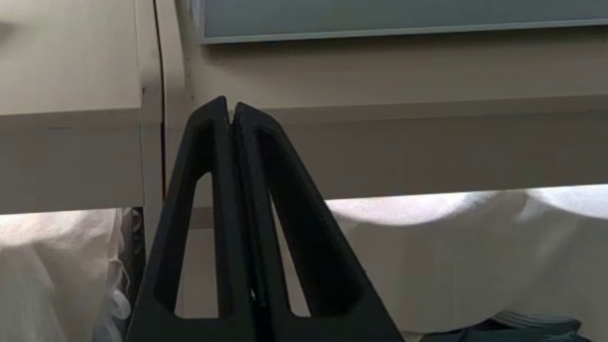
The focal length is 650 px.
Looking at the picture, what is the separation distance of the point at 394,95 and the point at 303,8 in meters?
0.095

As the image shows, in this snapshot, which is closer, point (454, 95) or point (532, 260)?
point (454, 95)

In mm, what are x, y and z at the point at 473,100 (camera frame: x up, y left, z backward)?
(52, -120, -507)

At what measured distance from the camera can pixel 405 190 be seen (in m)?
0.558

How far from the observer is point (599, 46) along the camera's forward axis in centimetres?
58.5

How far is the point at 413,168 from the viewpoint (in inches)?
21.29

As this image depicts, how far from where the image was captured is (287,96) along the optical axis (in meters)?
0.480

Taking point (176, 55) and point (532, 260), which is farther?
point (532, 260)

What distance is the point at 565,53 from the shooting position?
0.570m

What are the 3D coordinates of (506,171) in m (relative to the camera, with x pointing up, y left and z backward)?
(0.000, -0.158, -0.567)

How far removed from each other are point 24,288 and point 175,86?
0.387m

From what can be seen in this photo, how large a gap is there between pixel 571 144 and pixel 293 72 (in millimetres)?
230

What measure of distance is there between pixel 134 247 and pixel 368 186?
1.169ft

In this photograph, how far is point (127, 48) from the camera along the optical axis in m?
0.500

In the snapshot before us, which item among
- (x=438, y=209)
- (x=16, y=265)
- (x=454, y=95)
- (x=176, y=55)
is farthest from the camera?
(x=438, y=209)

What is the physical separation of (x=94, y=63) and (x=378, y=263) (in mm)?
434

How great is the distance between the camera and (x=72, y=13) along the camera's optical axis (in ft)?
1.756

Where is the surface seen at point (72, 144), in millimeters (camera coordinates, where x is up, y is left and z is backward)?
(19, 168, -450)

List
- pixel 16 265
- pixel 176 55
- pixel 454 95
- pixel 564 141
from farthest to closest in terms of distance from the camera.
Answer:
pixel 16 265, pixel 564 141, pixel 454 95, pixel 176 55

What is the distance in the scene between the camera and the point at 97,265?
0.731 meters

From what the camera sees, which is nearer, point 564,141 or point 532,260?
point 564,141

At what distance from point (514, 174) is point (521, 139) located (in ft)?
0.131

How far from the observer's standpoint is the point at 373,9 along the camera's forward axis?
51.8 centimetres
